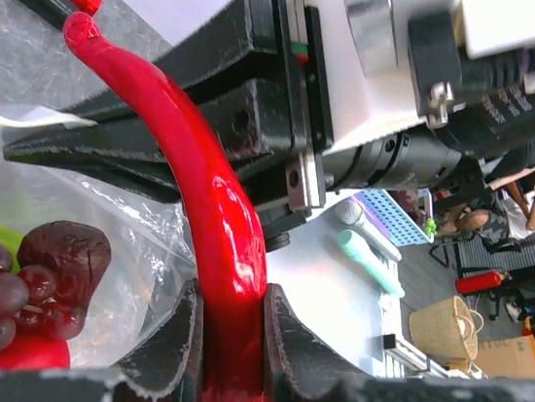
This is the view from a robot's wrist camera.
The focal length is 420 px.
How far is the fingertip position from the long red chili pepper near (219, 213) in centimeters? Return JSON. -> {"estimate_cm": 3.9}
